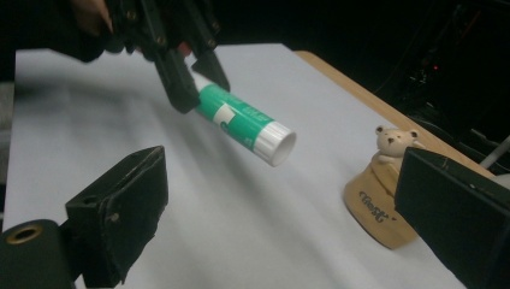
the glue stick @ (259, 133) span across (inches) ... 0.9
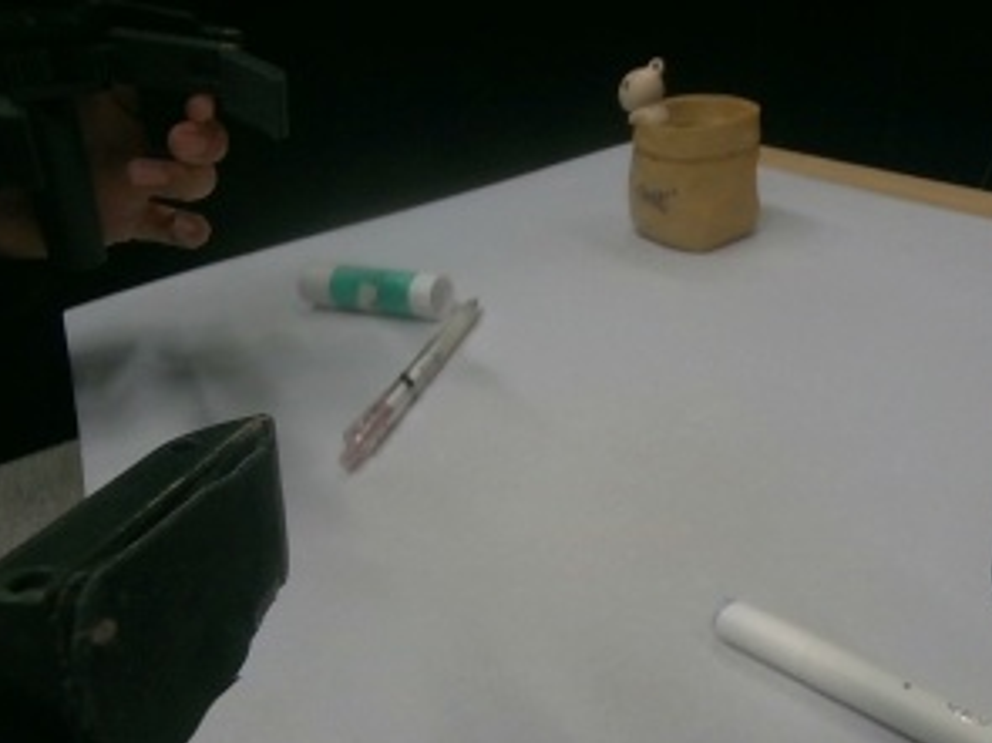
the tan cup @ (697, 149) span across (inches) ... 3.0
